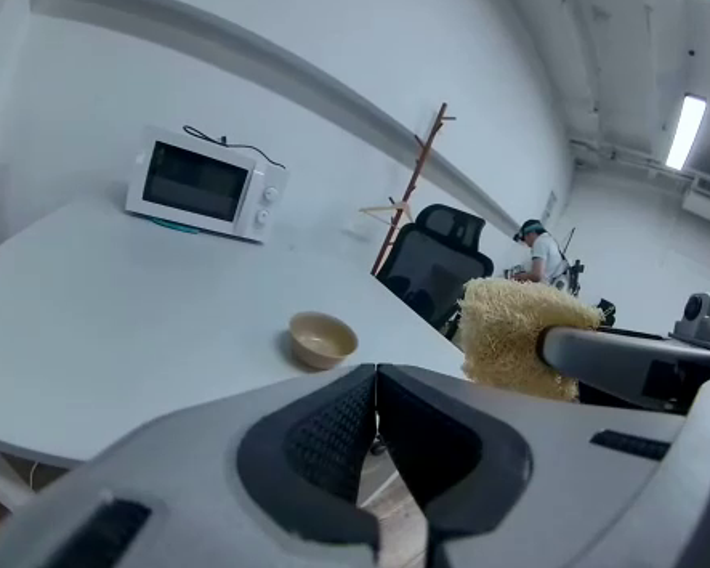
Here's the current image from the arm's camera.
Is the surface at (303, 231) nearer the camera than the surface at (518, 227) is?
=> yes
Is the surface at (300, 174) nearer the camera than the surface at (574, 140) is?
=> yes
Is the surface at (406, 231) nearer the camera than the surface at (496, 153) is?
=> yes
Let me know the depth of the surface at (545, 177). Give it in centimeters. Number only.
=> 223
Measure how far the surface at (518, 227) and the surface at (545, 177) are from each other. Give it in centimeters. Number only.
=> 78
